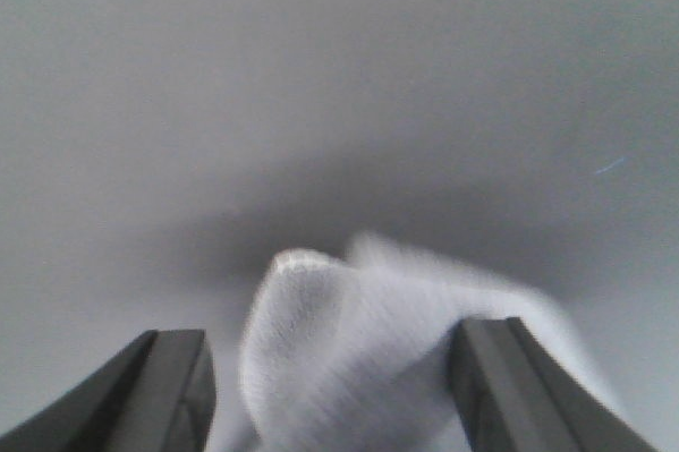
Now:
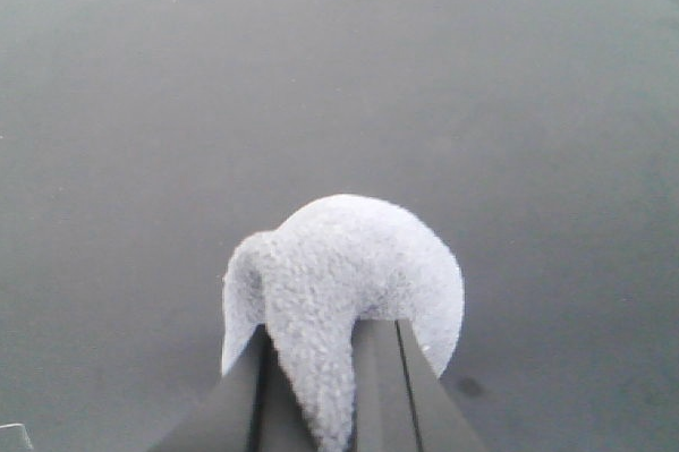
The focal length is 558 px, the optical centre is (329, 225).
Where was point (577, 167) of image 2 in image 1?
out of view
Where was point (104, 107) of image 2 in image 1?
out of view
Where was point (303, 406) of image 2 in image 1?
moved
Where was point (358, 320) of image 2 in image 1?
moved
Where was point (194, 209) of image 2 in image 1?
[181, 126]
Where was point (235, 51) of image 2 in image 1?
out of view
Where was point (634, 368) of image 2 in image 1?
out of view
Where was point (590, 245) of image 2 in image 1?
out of view
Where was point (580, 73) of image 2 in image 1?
out of view
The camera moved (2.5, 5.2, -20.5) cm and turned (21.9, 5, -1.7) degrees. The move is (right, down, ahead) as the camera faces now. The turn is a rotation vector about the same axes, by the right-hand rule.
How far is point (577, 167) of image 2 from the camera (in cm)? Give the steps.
Same point in image 1: out of view, so can't triangulate
Estimated depth ≈ 43.6 cm
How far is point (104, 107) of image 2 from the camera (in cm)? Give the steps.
Same point in image 1: out of view, so can't triangulate
Estimated depth ≈ 45.0 cm
